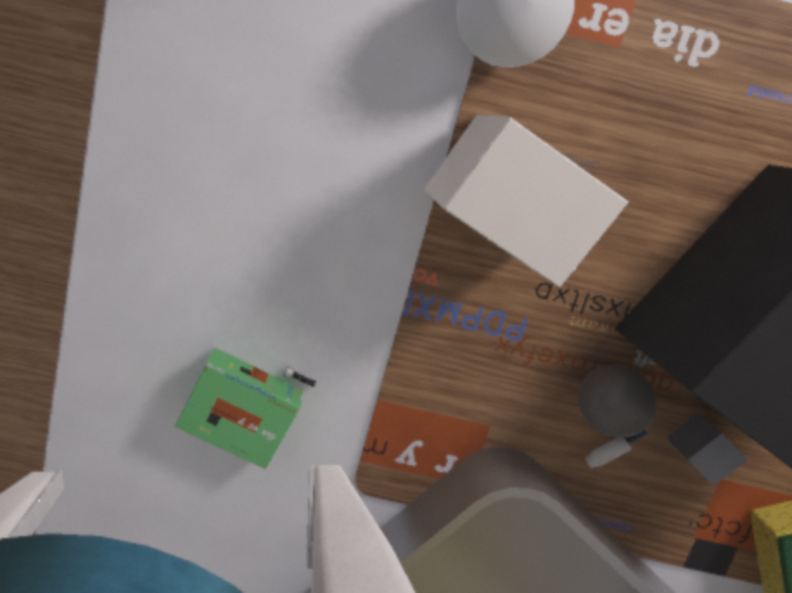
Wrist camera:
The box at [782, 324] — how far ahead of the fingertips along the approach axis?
around 120 mm
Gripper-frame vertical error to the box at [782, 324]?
1 mm up
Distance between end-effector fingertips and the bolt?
around 225 mm
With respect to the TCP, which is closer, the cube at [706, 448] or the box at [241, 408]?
the box
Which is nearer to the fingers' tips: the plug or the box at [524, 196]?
the box
